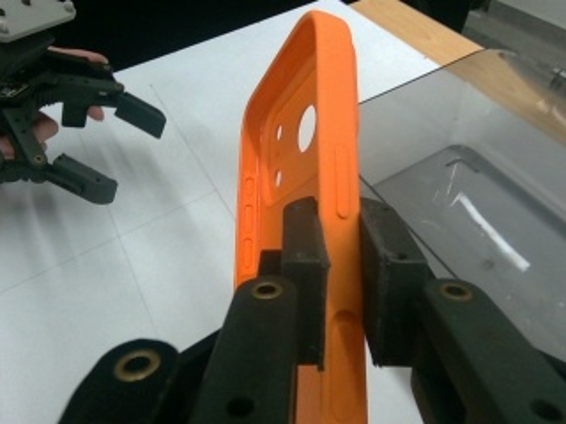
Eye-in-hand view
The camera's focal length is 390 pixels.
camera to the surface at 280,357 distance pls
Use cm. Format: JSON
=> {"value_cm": 5.4}
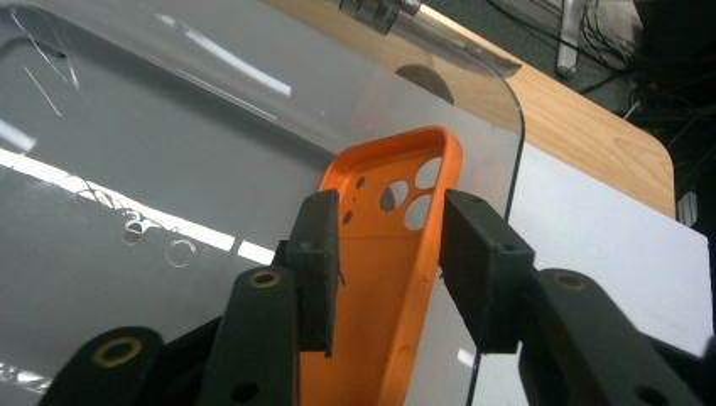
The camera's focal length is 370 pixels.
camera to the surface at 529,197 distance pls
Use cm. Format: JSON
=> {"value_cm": 24.1}
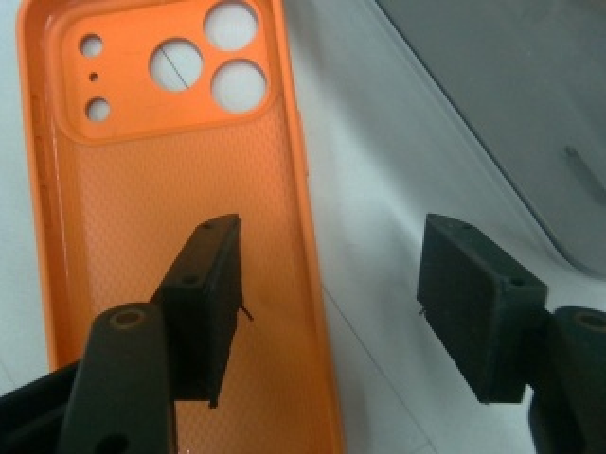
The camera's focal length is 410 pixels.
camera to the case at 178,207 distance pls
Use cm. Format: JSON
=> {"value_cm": 12.0}
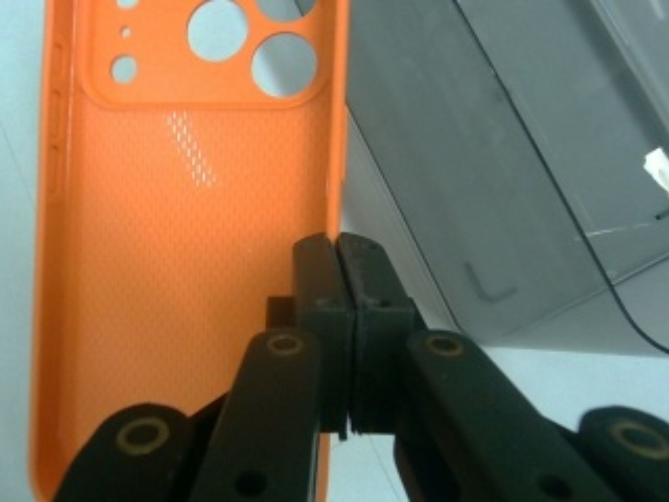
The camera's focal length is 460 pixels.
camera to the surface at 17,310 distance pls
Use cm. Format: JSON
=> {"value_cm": 18.0}
